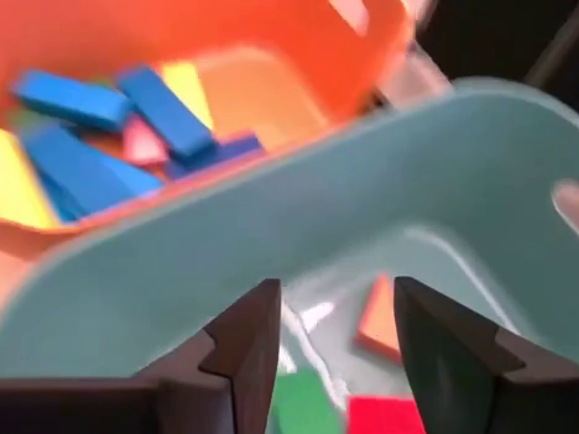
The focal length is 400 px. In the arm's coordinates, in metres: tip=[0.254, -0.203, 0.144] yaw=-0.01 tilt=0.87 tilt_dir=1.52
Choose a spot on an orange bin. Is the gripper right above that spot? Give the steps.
Orange bin: at (292, 67)
Going straight down, the gripper lands at: (306, 374)
Error right in the image ≈ -0.011 m
Error up in the image ≈ 0.248 m
Image right, in the arm's axes = (cos(yaw), sin(yaw)) = (cos(-0.01), sin(-0.01)) = (1.000, -0.010)
Image up, in the arm's axes = (-sin(yaw), cos(yaw)) = (0.010, 1.000)
Move = error right * image right + error up * image up = -0.011 * (1.000, -0.010) + 0.248 * (0.010, 1.000) = (-0.009, 0.248) m
Goal = tip + move = (0.254, -0.203) + (-0.009, 0.248) = (0.245, 0.045) m
Length of the move = sqrt((-0.009)^2 + 0.248^2) = 0.248 m
Lined up (within 0.02 m)? 0.248 >= 0.02, so no
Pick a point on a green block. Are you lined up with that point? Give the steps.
Green block: at (309, 419)
Going straight down, the gripper lands at: (306, 374)
Error right in the image ≈ 0.002 m
Error up in the image ≈ -0.023 m
Image right, in the arm's axes = (cos(yaw), sin(yaw)) = (cos(-0.01), sin(-0.01)) = (1.000, -0.010)
Image up, in the arm's axes = (-sin(yaw), cos(yaw)) = (0.010, 1.000)
Move = error right * image right + error up * image up = 0.002 * (1.000, -0.010) + (-0.023) * (0.010, 1.000) = (0.002, -0.023) m
Goal = tip + move = (0.254, -0.203) + (0.002, -0.023) = (0.256, -0.226) m
Length of the move = sqrt(0.002^2 + (-0.023)^2) = 0.023 m
Lined up (within 0.02 m)? 0.023 >= 0.02, so no
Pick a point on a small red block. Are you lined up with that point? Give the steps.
Small red block: at (386, 422)
Going straight down, the gripper lands at: (306, 374)
Error right in the image ≈ 0.045 m
Error up in the image ≈ -0.025 m
Image right, in the arm's axes = (cos(yaw), sin(yaw)) = (cos(-0.01), sin(-0.01)) = (1.000, -0.010)
Image up, in the arm's axes = (-sin(yaw), cos(yaw)) = (0.010, 1.000)
Move = error right * image right + error up * image up = 0.045 * (1.000, -0.010) + (-0.025) * (0.010, 1.000) = (0.045, -0.025) m
Goal = tip + move = (0.254, -0.203) + (0.045, -0.025) = (0.299, -0.228) m
Length of the move = sqrt(0.045^2 + (-0.025)^2) = 0.051 m
Lined up (within 0.02 m)? 0.051 >= 0.02, so no
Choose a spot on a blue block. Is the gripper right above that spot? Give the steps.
Blue block: at (92, 105)
Going straight down, the gripper lands at: (306, 374)
Error right in the image ≈ -0.147 m
Error up in the image ≈ 0.164 m
Image right, in the arm's axes = (cos(yaw), sin(yaw)) = (cos(-0.01), sin(-0.01)) = (1.000, -0.010)
Image up, in the arm's axes = (-sin(yaw), cos(yaw)) = (0.010, 1.000)
Move = error right * image right + error up * image up = -0.147 * (1.000, -0.010) + 0.164 * (0.010, 1.000) = (-0.145, 0.165) m
Goal = tip + move = (0.254, -0.203) + (-0.145, 0.165) = (0.109, -0.038) m
Length of the move = sqrt((-0.145)^2 + 0.165^2) = 0.220 m
Lined up (within 0.02 m)? 0.220 >= 0.02, so no
